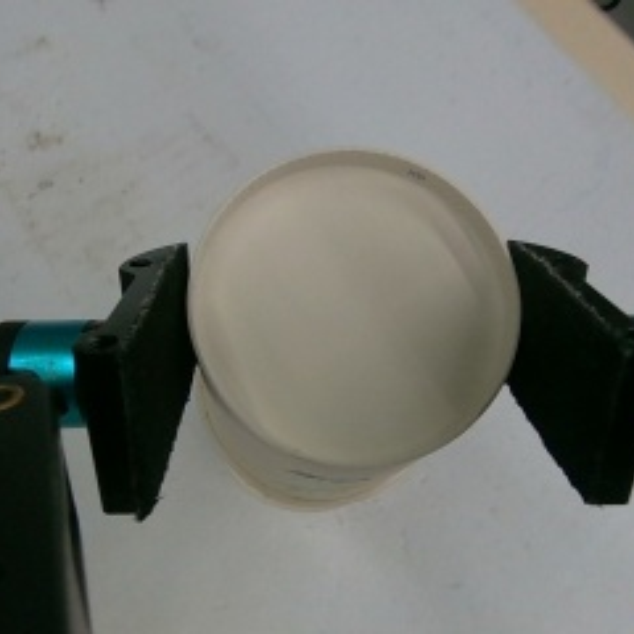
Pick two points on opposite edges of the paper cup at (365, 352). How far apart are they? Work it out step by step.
Real size ≈ 5.7 cm
Opposite edges: (254, 179), (429, 451)
Size in pixels = √((429 − 254)² + (451 − 179)²) = 323 px
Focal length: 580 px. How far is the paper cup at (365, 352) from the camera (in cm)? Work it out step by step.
Distance from the camera = focal length × real size / size in pixels = 580 × 5.7 / 323 = 10.2 cm
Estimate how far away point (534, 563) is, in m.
0.28
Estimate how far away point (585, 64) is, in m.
0.39
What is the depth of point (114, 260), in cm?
32.5
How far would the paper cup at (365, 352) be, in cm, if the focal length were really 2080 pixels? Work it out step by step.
Distance from the camera = focal length × real size / size in pixels = 2080 × 5.7 / 323 = 36.7 cm
